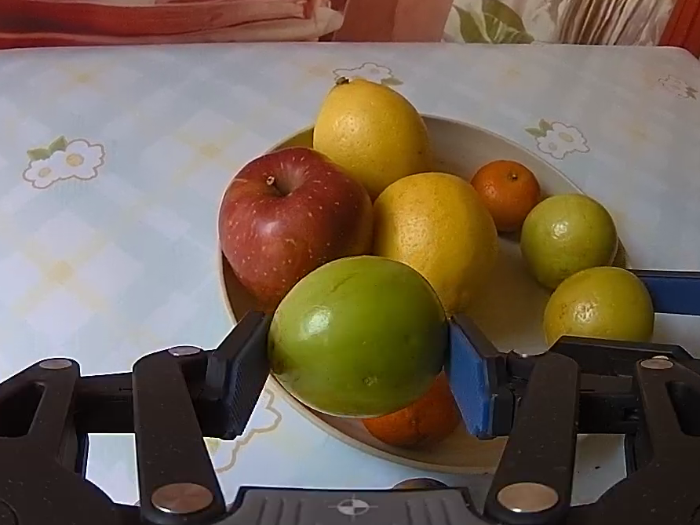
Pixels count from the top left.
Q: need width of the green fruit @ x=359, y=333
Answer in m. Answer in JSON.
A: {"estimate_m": 0.044}
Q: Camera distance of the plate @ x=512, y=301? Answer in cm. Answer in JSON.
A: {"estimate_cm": 27.0}
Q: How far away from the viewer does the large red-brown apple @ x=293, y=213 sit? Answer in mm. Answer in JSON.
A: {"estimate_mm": 212}
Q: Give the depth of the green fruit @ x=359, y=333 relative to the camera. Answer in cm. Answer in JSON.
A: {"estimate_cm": 13.3}
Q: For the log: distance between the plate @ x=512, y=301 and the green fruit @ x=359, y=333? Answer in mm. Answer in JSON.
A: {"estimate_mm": 157}
